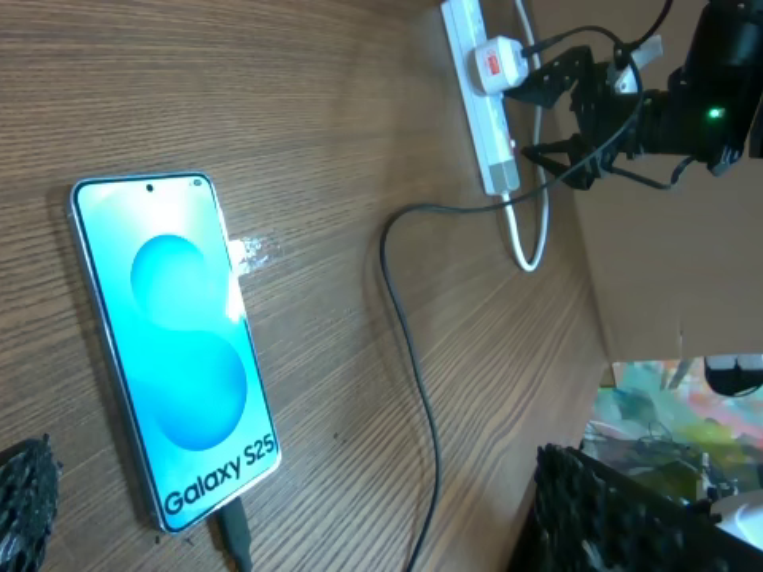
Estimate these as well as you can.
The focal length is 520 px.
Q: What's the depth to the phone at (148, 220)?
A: 216 millimeters
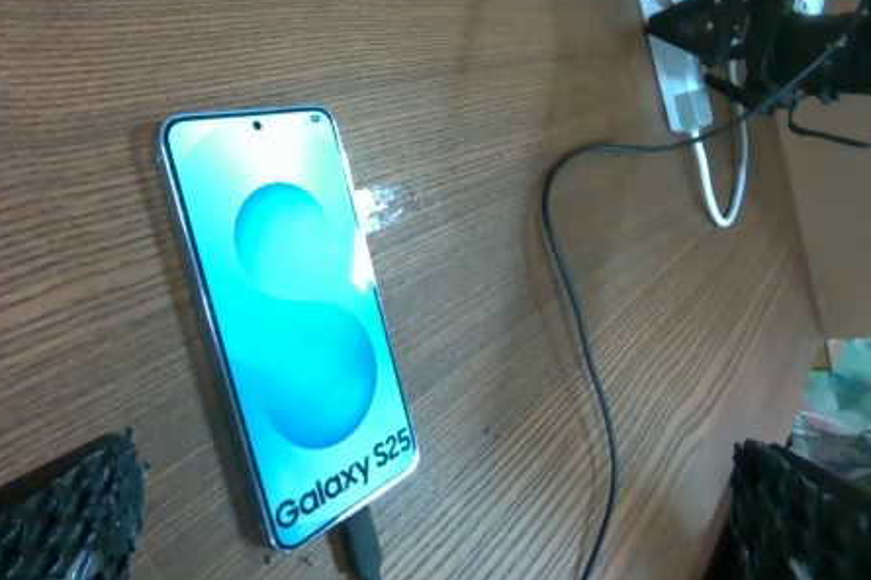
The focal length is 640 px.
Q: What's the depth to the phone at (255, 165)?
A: 216 millimeters
